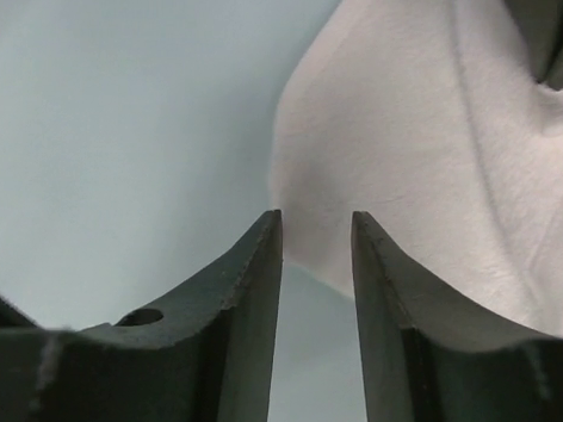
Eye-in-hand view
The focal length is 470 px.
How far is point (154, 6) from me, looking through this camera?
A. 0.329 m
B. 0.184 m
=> B. 0.184 m
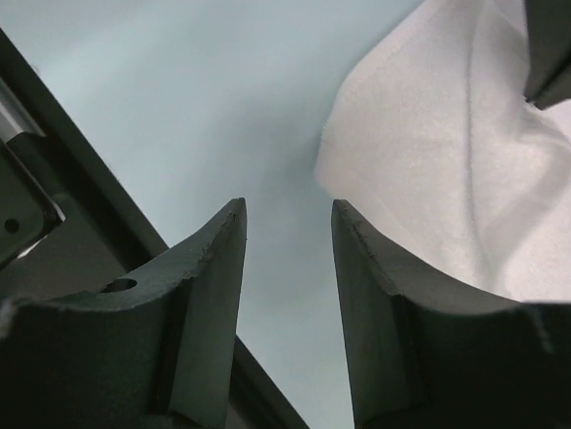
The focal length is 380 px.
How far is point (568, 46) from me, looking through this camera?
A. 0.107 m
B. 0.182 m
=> A. 0.107 m
